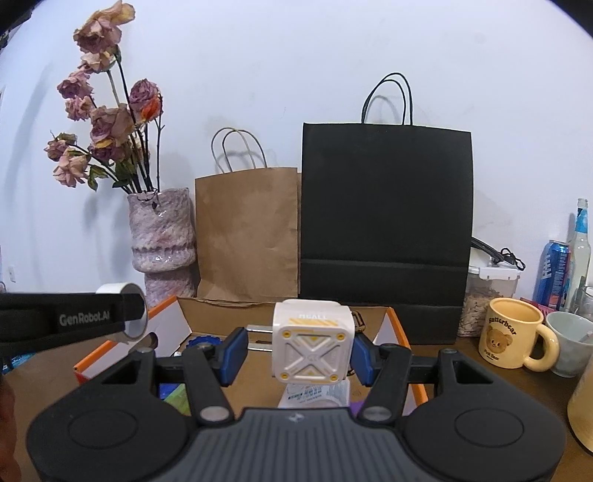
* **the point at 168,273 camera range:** 47.9 cm
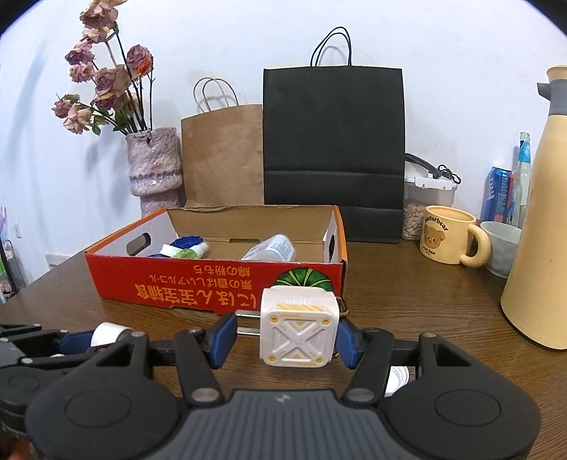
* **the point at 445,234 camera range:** 36.2 cm
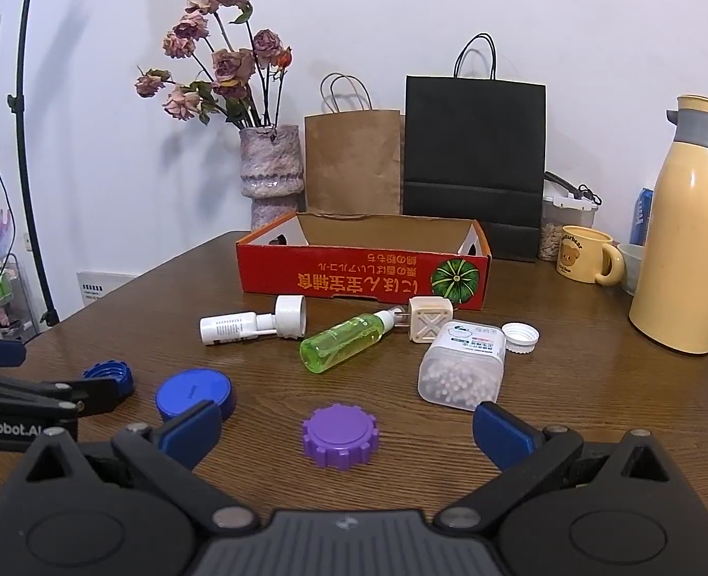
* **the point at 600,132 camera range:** 64.0 cm
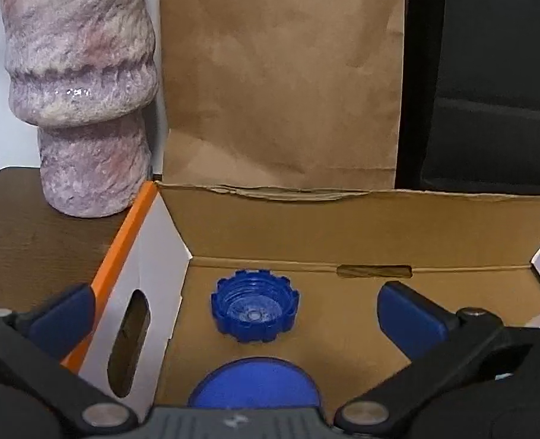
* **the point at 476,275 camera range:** 32.9 cm
